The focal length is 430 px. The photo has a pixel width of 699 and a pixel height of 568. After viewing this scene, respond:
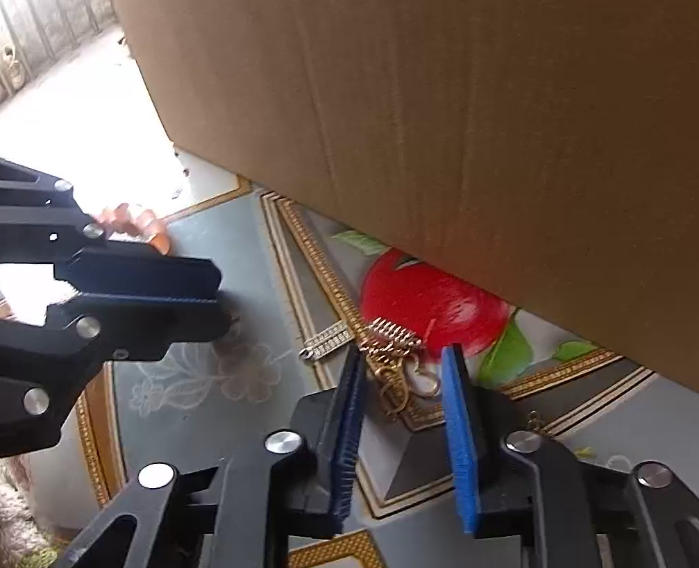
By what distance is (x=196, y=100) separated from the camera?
0.16 metres

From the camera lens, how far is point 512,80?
72mm

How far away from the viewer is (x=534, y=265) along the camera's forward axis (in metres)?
0.11

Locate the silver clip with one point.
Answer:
[327, 344]

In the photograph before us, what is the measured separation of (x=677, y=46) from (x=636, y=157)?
0.03m

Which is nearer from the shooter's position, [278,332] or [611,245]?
[611,245]

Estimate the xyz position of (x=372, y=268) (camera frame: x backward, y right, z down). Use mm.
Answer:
(-155, 8, -6)

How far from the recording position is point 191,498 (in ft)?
0.24

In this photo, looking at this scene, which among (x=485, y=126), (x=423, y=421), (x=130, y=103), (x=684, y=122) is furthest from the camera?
(x=130, y=103)

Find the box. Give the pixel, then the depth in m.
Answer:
(536, 136), 0.080 m

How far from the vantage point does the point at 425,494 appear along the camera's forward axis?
0.11 m

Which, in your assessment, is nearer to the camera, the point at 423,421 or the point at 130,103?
the point at 423,421

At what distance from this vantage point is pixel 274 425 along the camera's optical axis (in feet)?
0.42

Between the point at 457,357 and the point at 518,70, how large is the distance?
7.5 cm

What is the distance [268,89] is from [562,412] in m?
0.14

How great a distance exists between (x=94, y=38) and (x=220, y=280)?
2463 mm

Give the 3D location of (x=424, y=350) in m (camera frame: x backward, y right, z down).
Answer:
(-0.135, 0.024, 0.021)

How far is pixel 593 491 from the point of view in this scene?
0.06m

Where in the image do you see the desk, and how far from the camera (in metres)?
[571, 428], 0.113 metres

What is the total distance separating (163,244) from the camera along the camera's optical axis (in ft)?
0.55

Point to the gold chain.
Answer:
(398, 351)
